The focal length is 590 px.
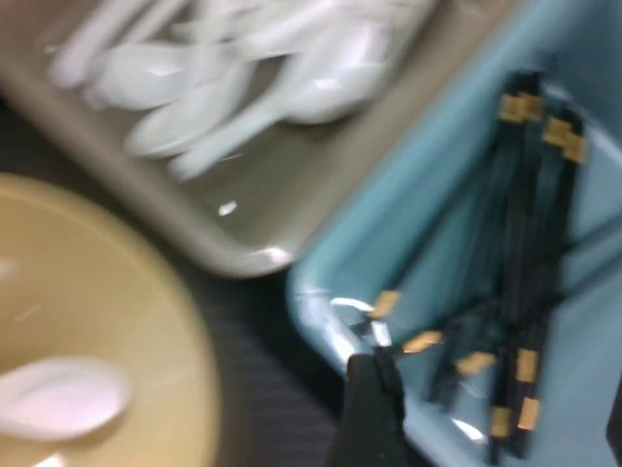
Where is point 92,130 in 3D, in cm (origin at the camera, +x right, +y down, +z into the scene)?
(-10.2, -4.8, 27.3)

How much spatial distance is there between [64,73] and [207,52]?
8.5 centimetres

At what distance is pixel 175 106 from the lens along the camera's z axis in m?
0.358

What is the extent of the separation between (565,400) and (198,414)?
252 millimetres

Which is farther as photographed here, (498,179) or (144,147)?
(498,179)

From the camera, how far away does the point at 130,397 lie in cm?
31.1

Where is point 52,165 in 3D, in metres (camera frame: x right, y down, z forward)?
(-0.155, -0.041, 0.349)

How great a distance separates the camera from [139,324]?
11.88 inches

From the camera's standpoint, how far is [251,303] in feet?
1.188

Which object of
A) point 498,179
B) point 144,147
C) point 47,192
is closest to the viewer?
point 47,192

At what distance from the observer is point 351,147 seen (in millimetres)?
331

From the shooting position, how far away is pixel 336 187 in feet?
1.009

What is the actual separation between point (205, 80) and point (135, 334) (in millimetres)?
160

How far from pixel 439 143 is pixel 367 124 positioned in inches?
2.14

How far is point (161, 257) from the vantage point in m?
0.353

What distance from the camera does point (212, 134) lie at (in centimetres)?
35.3

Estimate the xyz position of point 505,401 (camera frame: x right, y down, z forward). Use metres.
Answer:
(0.122, 0.106, 0.373)

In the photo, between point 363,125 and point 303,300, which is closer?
point 303,300

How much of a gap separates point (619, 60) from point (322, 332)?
0.274 m

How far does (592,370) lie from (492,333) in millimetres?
80

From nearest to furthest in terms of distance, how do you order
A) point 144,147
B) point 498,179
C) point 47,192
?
1. point 47,192
2. point 144,147
3. point 498,179

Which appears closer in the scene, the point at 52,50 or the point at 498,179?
the point at 52,50

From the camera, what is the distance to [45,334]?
1.057 ft
